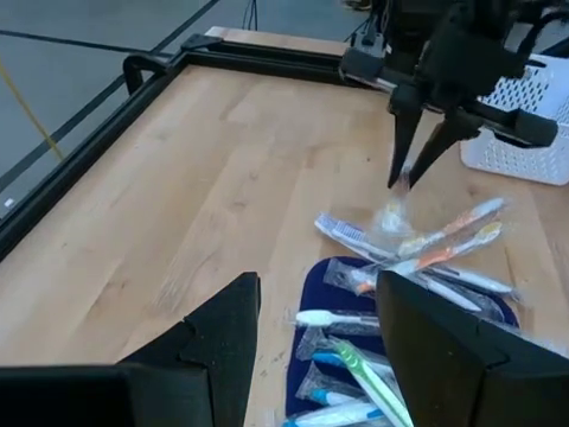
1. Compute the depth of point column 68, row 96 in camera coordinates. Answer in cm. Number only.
225.7
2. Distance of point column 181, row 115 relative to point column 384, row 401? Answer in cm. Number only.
45.6
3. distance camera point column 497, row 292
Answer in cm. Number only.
35.8
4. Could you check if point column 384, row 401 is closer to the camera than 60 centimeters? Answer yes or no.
Yes.
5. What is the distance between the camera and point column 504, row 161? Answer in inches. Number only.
18.2
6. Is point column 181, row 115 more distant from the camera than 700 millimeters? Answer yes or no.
No.
